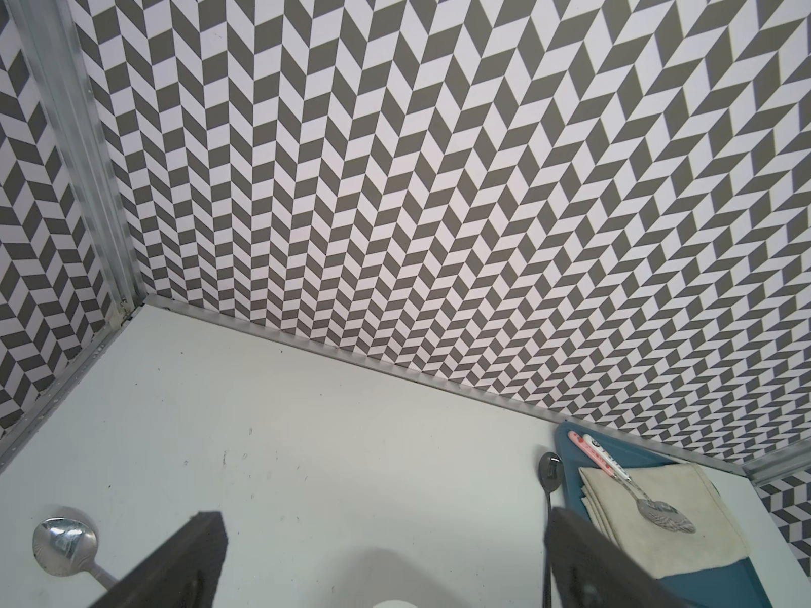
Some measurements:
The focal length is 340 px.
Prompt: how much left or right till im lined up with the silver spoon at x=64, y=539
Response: left 28.4 centimeters

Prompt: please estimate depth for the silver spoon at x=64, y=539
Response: 31.9 centimeters

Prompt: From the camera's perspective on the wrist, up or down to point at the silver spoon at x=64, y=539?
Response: down

